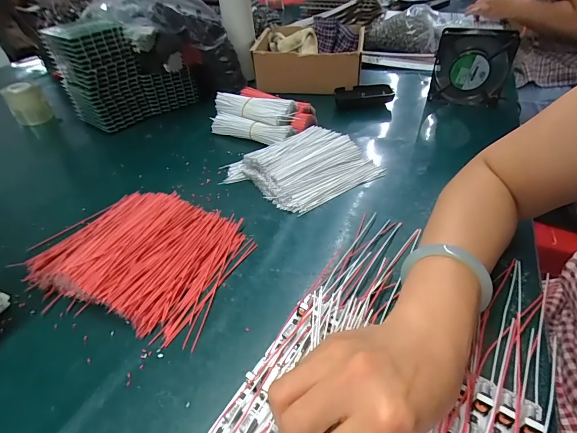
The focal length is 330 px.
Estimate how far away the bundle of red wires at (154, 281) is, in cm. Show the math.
Edges: (25, 261), (207, 315)
Physical size ~ 20.8 cm
Apparent size = sqrt((207 - 25)**2 + (315 - 261)**2) = 190 px
Distance = focal length * physical size / apparent size = 330 * 20.8 / 190 = 36.1 cm
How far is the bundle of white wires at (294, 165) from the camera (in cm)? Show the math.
Edges: (222, 183), (384, 169)
Physical size ~ 23.3 cm
Apparent size = sqrt((384 - 222)**2 + (183 - 169)**2) = 163 px
Distance = focal length * physical size / apparent size = 330 * 23.3 / 163 = 47.2 cm
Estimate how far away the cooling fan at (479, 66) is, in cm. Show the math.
Edges: (428, 100), (517, 31)
Physical size ~ 19.7 cm
Apparent size = sqrt((517 - 428)**2 + (100 - 31)**2) = 113 px
Distance = focal length * physical size / apparent size = 330 * 19.7 / 113 = 57.5 cm
